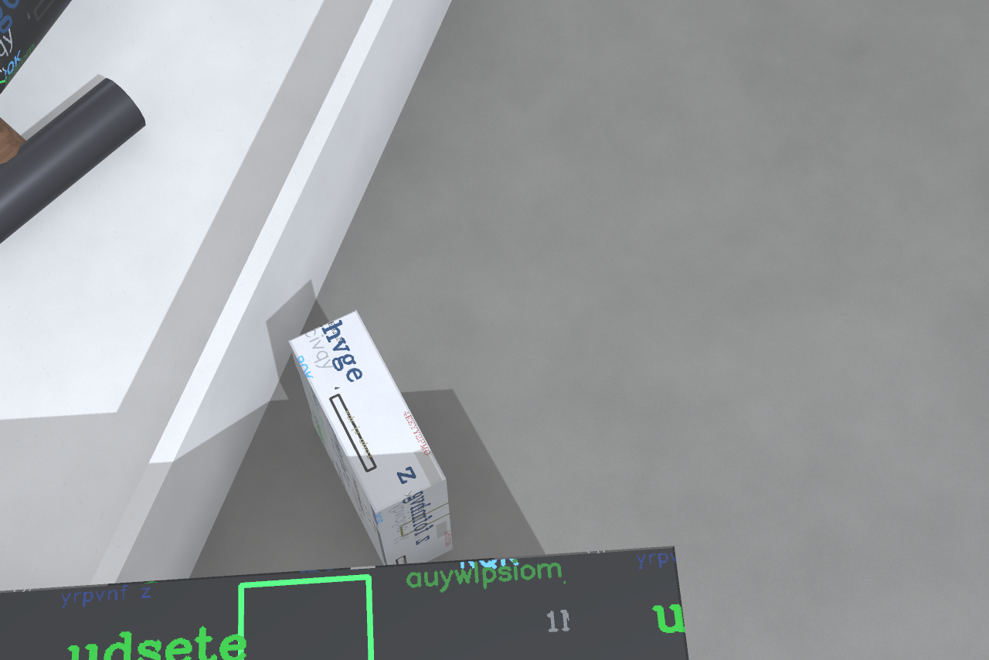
**Report the depth value at the box @ (x=374, y=442).**
approx. 0.495m

**Report the depth value at point (x=532, y=35).**
approx. 0.672m

**Report the depth value at point (x=22, y=457).**
approx. 0.577m

**Report the depth value at point (x=111, y=39).**
approx. 0.667m

**Report the depth value at point (x=341, y=632).**
approx. 0.368m

**Report the depth value at point (x=173, y=313).**
approx. 0.605m

**In this picture, how far from the camera is point (x=496, y=594)?**
approx. 0.373m

